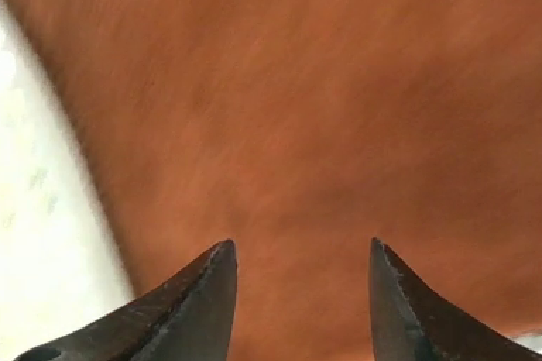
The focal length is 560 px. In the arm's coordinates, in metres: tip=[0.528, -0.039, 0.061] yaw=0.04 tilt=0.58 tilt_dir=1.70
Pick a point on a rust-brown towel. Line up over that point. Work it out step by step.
Rust-brown towel: at (473, 58)
Where the gripper would land: (313, 205)
Offset right in the image ≈ 0.050 m
Offset up in the image ≈ 0.049 m
Image right, in the arm's axes = (cos(yaw), sin(yaw)) = (cos(0.04), sin(0.04)) = (0.999, 0.040)
Image up, in the arm's axes = (-sin(yaw), cos(yaw)) = (-0.040, 0.999)
Move = offset right × image right + offset up × image up = 0.050 × (0.999, 0.040) + 0.049 × (-0.040, 0.999) = (0.048, 0.051) m
New position = tip + move = (0.528, -0.039) + (0.048, 0.051) = (0.576, 0.012) m
Distance to move = √(0.048² + 0.051²) = 0.070 m
Lined up before moving (within 0.02 m)? 0.070 ≥ 0.02, so no
